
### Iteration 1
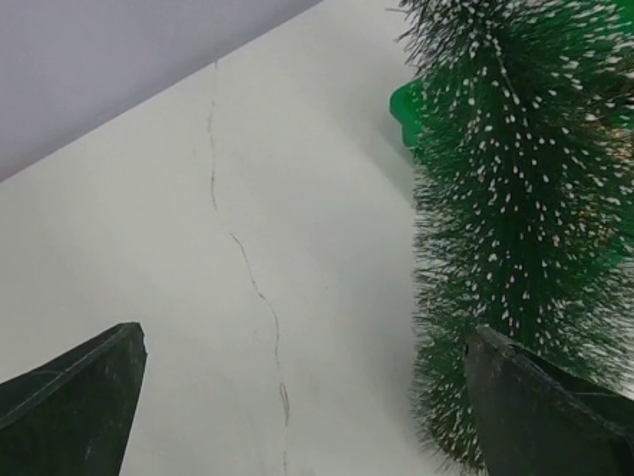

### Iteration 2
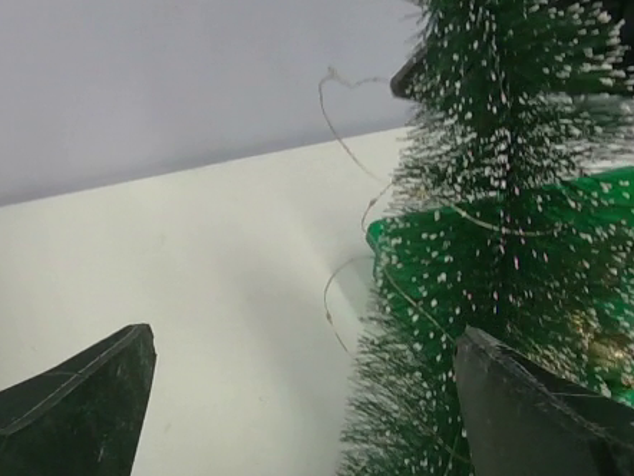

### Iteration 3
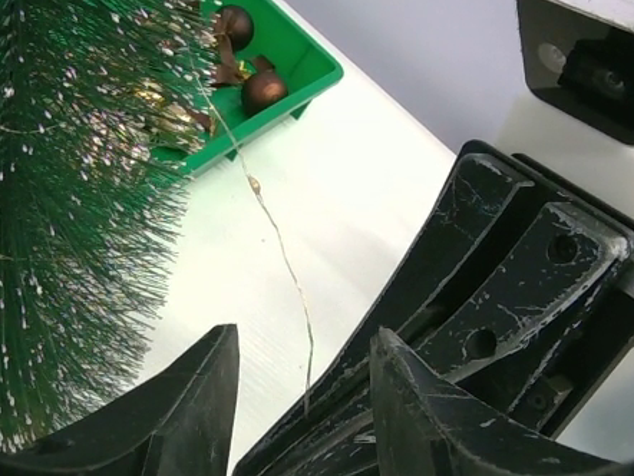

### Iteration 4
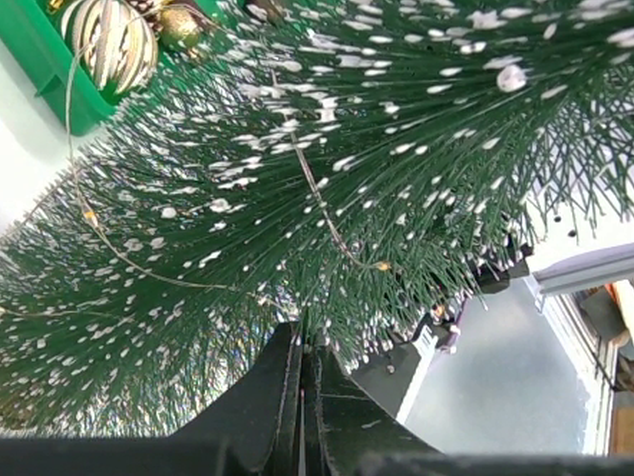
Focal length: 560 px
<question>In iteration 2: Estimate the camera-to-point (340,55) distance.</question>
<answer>About 68.5cm</answer>
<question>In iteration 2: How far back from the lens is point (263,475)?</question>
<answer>About 40.3cm</answer>
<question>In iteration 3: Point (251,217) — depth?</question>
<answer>About 50.5cm</answer>
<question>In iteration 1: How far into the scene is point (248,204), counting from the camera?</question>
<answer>About 56.6cm</answer>
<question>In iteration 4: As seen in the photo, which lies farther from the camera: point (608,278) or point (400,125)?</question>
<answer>Point (608,278)</answer>
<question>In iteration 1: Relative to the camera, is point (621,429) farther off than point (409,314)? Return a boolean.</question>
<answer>False</answer>
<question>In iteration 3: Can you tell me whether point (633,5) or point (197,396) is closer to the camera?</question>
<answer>Point (197,396)</answer>
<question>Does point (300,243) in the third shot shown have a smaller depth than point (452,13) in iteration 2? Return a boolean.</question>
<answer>False</answer>
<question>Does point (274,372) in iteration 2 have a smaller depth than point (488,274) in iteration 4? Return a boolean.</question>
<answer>True</answer>
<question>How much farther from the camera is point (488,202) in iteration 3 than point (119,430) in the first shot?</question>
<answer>3.6cm</answer>
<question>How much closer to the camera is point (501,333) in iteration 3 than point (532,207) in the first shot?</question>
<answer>4.5cm</answer>
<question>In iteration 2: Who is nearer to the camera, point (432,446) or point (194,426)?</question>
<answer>Point (432,446)</answer>
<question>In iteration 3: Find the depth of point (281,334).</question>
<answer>About 44.7cm</answer>
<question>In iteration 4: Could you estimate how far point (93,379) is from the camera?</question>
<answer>About 21.4cm</answer>
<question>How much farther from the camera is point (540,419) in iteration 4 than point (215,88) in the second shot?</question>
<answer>19.3cm</answer>
